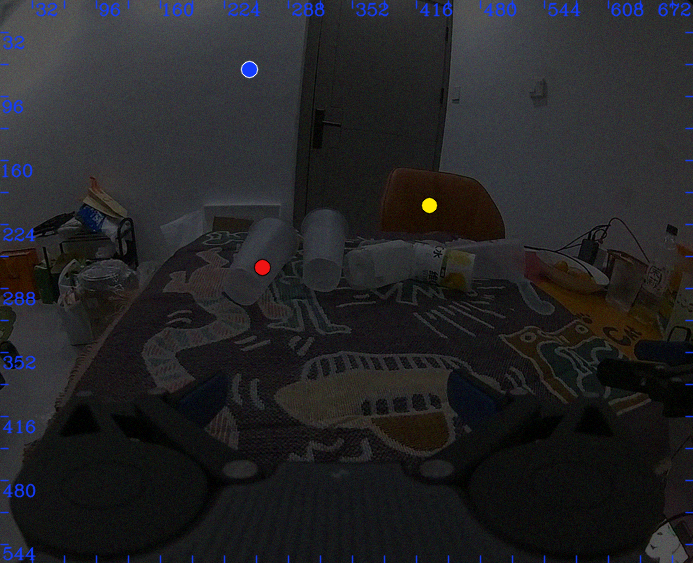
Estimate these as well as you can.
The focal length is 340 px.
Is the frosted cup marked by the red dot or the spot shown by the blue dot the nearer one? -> The frosted cup marked by the red dot
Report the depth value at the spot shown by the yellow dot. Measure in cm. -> About 103.2 cm
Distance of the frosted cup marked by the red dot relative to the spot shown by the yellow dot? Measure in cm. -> About 76.7 cm
